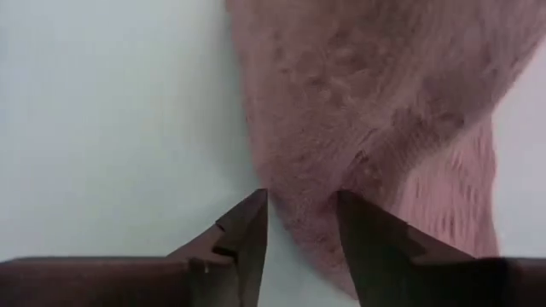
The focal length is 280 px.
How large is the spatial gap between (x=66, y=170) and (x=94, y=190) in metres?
0.015

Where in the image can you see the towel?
[366, 101]

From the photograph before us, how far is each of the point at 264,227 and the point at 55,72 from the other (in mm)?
127

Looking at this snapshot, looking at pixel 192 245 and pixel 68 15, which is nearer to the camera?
pixel 192 245

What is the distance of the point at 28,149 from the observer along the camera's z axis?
0.123m

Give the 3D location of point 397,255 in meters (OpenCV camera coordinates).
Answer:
(0.028, 0.023, 0.062)

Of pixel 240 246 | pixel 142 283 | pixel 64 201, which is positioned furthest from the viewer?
pixel 64 201

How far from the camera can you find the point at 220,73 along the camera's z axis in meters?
0.153

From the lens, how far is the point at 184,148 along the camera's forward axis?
0.141 meters

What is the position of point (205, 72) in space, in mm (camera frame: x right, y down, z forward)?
(-37, -45, 151)

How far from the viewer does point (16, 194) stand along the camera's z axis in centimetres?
11.9

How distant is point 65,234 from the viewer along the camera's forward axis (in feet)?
0.395

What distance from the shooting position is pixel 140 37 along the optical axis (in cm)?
14.6

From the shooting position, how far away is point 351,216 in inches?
3.42

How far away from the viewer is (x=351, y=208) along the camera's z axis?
3.45 inches

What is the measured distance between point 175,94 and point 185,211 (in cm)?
6.1

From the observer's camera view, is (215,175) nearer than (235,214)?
No

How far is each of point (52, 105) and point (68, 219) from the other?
5.4cm
